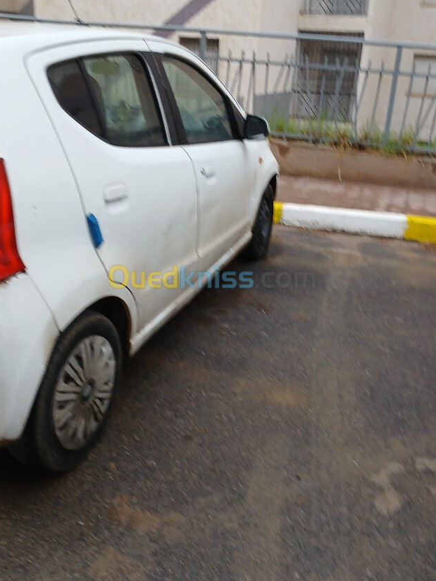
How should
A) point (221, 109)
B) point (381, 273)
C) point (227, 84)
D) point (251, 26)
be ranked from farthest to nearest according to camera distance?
point (251, 26)
point (227, 84)
point (381, 273)
point (221, 109)

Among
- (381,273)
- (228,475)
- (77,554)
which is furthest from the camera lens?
(381,273)

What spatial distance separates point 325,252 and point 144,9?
13.0m

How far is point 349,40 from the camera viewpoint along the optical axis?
6127 millimetres

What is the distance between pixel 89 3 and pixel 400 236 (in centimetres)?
1389

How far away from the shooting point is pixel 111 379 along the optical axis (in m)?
2.43

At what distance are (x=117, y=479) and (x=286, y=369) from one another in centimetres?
124

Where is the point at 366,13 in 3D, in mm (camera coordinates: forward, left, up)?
(17441, -4627, 8637)

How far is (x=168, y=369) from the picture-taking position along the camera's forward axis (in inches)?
124

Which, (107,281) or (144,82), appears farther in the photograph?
(144,82)

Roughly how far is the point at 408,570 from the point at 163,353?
175cm

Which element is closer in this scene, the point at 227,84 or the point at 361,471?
the point at 361,471

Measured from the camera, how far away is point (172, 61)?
3.13 m

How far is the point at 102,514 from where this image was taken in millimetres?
2128

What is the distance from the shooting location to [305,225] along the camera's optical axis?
590cm

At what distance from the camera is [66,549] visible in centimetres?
197

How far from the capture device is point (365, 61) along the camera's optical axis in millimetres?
17197

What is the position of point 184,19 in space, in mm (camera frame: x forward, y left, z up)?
(15319, 932, 7455)

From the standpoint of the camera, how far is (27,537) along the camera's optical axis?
201 centimetres

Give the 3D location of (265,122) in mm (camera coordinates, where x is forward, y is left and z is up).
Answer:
(3889, -327, 1165)

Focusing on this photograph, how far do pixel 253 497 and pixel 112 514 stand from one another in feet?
1.82

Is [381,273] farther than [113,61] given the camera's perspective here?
Yes

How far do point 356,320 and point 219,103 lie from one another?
1722 mm
